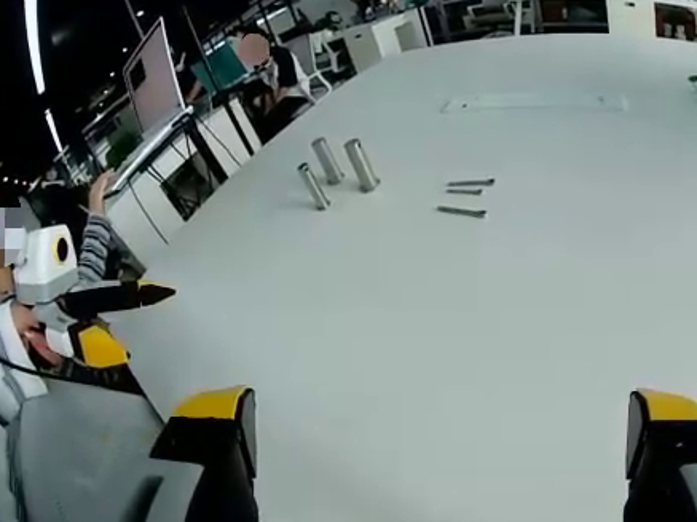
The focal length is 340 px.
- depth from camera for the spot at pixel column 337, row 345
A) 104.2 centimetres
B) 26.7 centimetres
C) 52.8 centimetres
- B)
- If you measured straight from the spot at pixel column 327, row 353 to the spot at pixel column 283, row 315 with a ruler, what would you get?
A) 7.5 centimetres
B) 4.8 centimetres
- A)
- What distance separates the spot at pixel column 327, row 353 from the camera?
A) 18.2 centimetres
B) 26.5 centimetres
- B)
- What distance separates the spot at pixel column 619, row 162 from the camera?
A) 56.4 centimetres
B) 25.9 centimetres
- B)
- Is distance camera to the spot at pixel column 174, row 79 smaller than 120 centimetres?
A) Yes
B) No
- A)
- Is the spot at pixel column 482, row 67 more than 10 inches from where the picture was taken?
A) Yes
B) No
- A)
